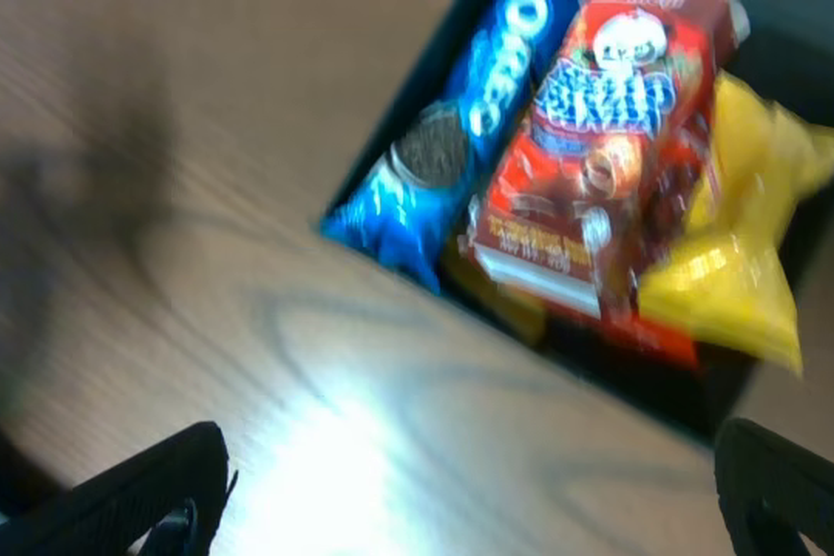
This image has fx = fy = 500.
Estimate how much forward motion is left before the fingertips draw even with the yellow packet at (x=717, y=294). 0.093m ahead.
find the forward offset of the blue packet at (x=394, y=221) from the fingertips along the gripper's pointing direction Approximately 0.127m.
The blue packet at (x=394, y=221) — how much sideways and how much up or down to line up? Go 0.029m to the left and 0.005m up.
Does the yellow packet at (x=717, y=294) sit on the left-hand side of the gripper in this picture? No
